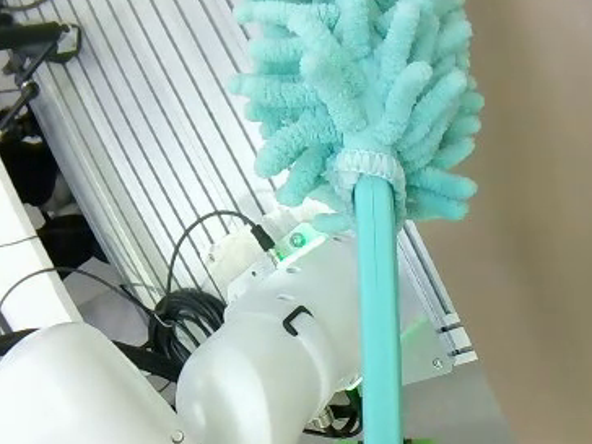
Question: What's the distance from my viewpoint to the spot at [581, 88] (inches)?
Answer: 13 in

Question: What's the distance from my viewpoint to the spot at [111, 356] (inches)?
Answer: 15 in

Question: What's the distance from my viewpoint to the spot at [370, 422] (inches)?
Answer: 5 in

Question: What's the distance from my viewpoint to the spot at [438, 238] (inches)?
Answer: 17 in

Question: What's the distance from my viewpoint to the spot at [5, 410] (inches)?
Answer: 13 in

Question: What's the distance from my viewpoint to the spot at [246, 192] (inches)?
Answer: 26 in

